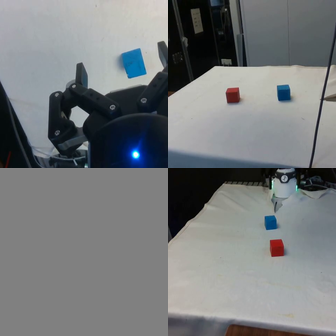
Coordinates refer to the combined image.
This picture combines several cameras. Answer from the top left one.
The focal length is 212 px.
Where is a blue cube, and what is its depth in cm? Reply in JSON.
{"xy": [133, 63], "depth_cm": 52.6}
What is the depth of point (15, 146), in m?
1.22
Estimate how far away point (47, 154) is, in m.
0.92
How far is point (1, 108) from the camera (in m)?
1.37
